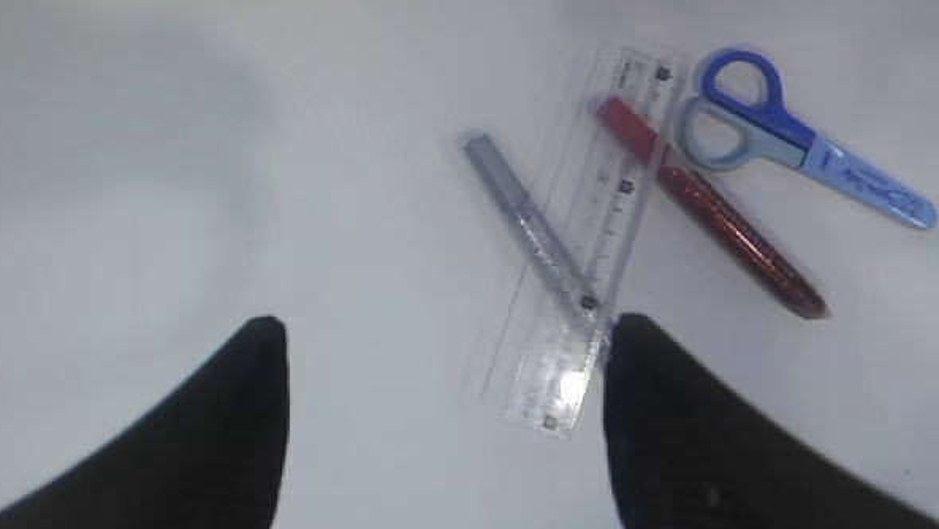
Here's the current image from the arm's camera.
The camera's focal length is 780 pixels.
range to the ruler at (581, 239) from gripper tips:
0.22 m
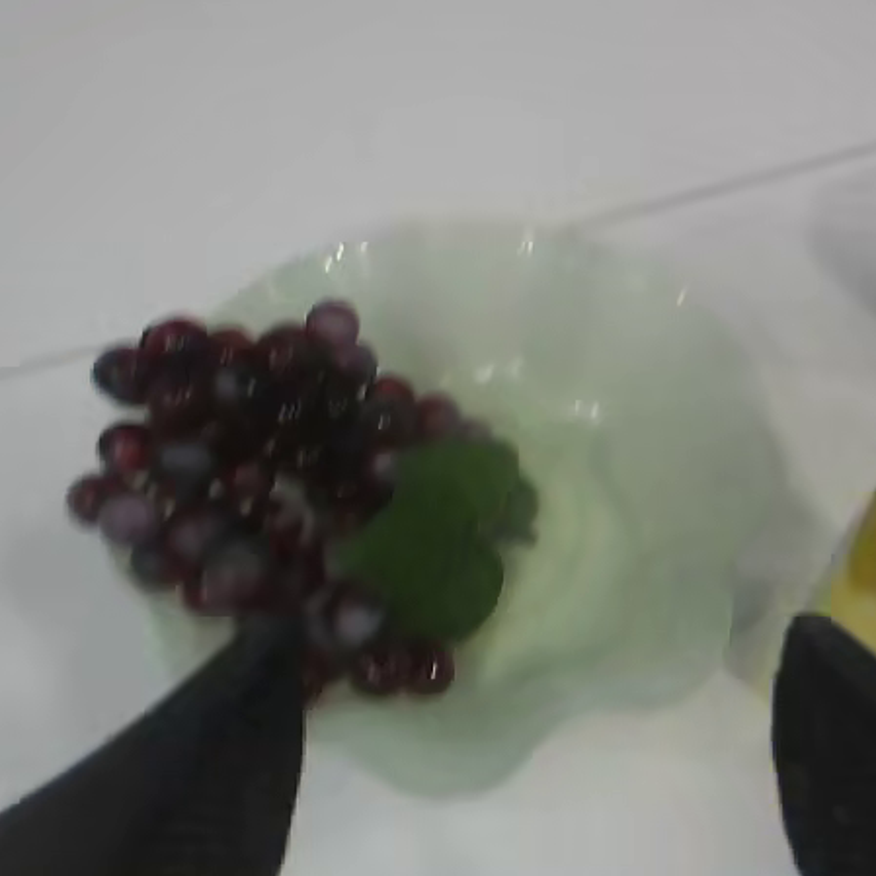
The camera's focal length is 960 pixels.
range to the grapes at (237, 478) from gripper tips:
0.20 m
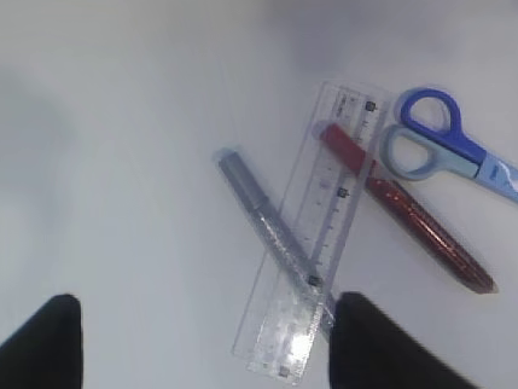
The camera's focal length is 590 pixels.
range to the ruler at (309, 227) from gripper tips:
0.22 m
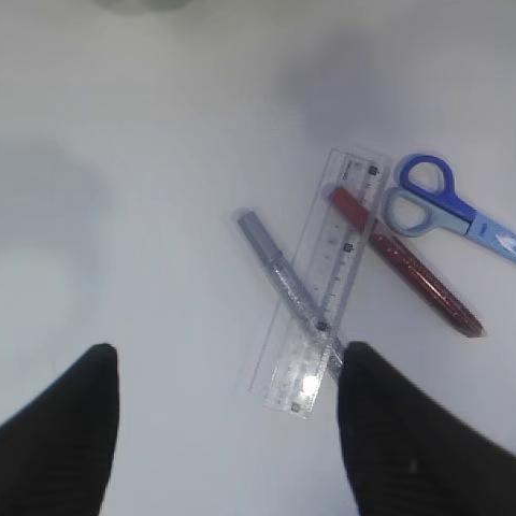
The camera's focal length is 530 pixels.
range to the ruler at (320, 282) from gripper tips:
0.22 m
